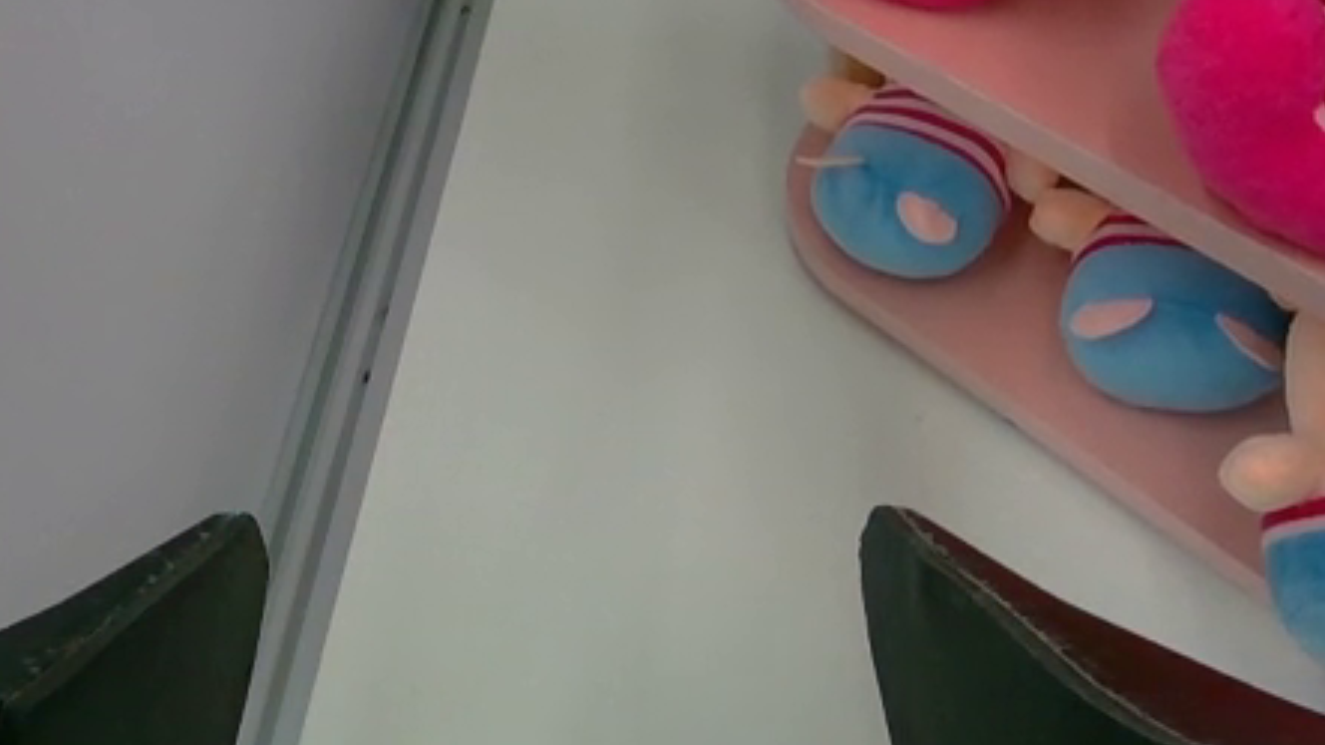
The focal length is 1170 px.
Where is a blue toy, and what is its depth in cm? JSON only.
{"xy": [910, 186], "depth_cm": 50.9}
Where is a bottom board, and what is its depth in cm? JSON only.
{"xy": [976, 327], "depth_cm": 54.0}
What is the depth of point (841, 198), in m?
0.523
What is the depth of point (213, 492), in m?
0.599
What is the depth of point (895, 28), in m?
0.416
